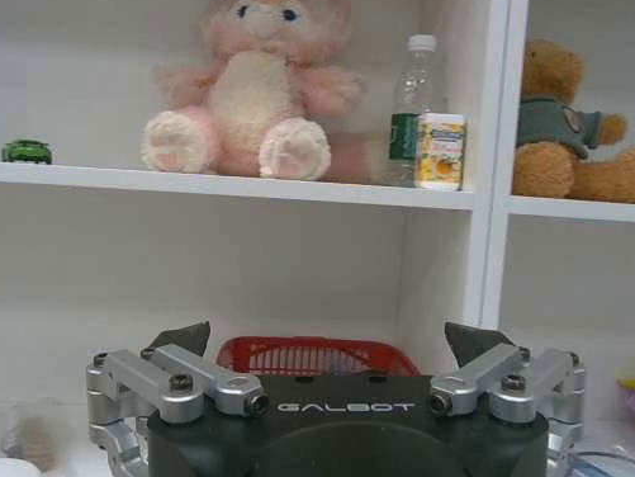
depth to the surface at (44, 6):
25.5 in
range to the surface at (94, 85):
26.3 in
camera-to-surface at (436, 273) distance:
23.4 in
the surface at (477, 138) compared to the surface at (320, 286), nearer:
the surface at (477, 138)
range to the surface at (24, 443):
23.1 in
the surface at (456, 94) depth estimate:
21.8 in
